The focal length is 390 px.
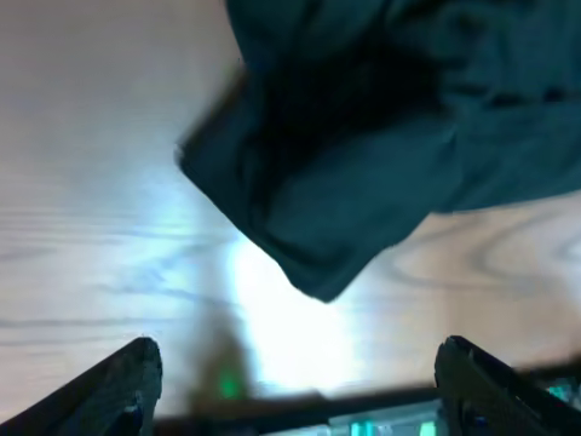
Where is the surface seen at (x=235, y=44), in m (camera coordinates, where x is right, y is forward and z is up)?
(-0.036, 0.261, 0.115)

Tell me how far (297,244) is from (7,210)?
0.667 ft

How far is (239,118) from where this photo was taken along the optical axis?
27.3 cm

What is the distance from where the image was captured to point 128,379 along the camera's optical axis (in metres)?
0.084

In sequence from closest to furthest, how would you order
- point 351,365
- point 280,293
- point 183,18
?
1. point 183,18
2. point 280,293
3. point 351,365

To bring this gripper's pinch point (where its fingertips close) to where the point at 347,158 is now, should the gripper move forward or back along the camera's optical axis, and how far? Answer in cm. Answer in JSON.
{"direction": "forward", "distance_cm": 14.3}

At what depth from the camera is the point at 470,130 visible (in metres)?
0.304

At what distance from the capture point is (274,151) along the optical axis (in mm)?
273

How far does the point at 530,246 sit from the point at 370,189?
0.232 metres

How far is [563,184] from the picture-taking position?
34.7 centimetres

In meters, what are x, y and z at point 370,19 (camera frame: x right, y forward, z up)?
(0.054, 0.260, 0.132)

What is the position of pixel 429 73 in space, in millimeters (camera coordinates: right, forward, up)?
(99, 278, 103)

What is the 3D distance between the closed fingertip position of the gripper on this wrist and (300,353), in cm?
30.1

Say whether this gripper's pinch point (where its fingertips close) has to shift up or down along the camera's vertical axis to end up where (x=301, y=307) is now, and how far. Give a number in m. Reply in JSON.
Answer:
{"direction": "down", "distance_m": 0.047}

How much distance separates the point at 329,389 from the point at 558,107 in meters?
0.336

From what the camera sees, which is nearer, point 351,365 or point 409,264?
point 409,264

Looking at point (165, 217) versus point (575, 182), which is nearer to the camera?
point (165, 217)

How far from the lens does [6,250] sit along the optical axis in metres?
0.288

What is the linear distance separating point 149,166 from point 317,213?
0.412ft

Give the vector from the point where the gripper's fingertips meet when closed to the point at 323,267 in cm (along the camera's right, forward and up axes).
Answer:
(2.3, 19.7, -0.3)

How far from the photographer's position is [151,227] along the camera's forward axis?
30.1 centimetres

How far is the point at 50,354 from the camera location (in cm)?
33.0

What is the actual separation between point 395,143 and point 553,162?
0.628 feet

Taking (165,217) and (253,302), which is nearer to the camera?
(165,217)

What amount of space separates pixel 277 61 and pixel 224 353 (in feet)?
0.837

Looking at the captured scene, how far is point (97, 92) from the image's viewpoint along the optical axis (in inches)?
10.15

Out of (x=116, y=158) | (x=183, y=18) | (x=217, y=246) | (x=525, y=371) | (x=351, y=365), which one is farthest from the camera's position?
(x=525, y=371)
